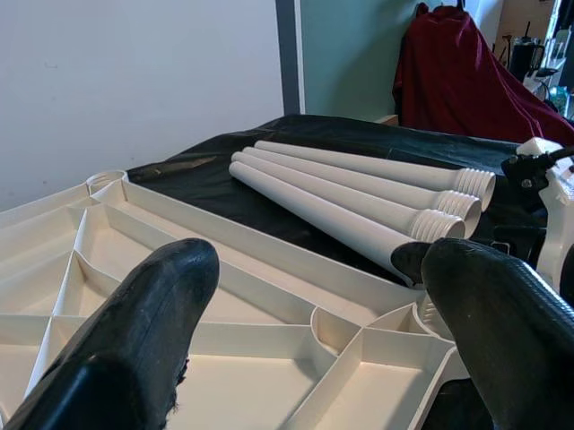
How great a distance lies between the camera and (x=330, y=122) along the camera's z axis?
2.699 feet

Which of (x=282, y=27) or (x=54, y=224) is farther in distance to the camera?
(x=282, y=27)

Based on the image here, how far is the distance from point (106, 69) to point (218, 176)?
10.81 inches

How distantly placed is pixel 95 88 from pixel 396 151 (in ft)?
1.707

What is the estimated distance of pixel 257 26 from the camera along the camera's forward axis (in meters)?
0.844

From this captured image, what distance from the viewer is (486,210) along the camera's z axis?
439mm

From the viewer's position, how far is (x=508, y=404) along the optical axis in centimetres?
6.9

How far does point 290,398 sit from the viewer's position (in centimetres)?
22.2

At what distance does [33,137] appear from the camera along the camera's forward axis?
558 mm

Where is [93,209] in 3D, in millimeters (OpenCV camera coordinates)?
(-242, -6, 438)

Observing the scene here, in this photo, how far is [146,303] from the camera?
0.216ft

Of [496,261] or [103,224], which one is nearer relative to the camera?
[496,261]

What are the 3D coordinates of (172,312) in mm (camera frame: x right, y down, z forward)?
(-24, 20, 73)

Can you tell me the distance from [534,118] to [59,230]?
4.778 ft

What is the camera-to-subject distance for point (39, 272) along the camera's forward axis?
33.4 cm

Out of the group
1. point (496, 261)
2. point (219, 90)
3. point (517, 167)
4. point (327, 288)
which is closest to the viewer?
point (496, 261)

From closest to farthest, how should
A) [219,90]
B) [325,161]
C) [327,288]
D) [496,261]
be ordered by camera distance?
[496,261]
[327,288]
[325,161]
[219,90]

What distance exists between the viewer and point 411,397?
21.1 centimetres

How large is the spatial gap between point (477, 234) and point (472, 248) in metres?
0.350

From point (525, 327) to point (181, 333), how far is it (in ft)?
0.224

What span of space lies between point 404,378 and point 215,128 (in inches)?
28.05

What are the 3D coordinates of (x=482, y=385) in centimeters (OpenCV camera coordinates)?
(4.0, 3.6, 7.6)

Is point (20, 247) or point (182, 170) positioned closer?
point (20, 247)
